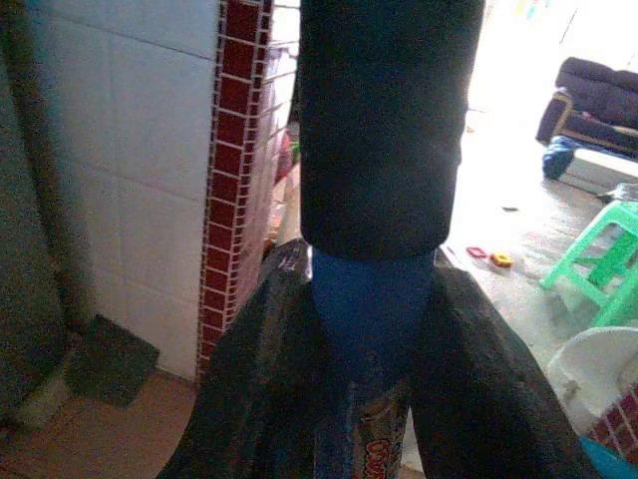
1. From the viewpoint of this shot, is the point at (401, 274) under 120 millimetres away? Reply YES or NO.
YES
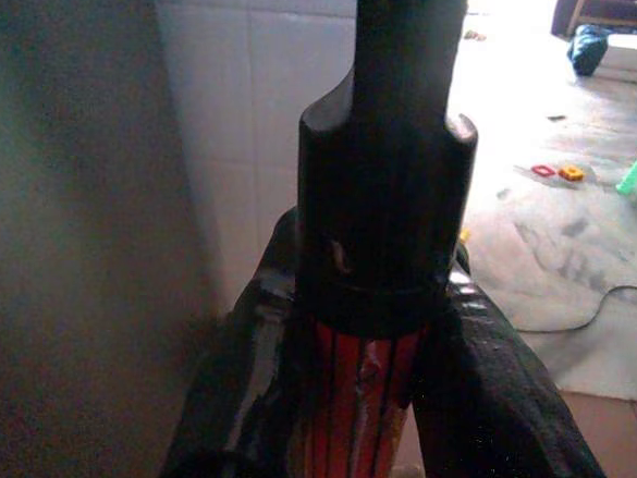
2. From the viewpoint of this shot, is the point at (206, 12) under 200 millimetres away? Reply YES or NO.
NO
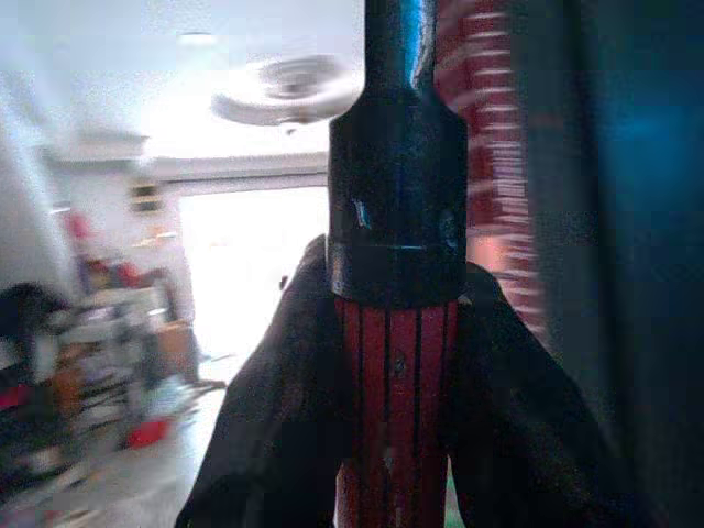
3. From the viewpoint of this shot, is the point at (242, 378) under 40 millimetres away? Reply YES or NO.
NO
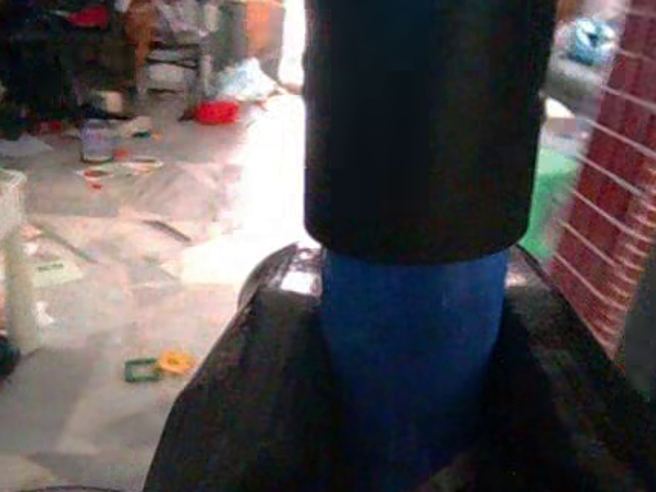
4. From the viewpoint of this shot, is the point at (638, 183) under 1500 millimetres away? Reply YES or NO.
YES
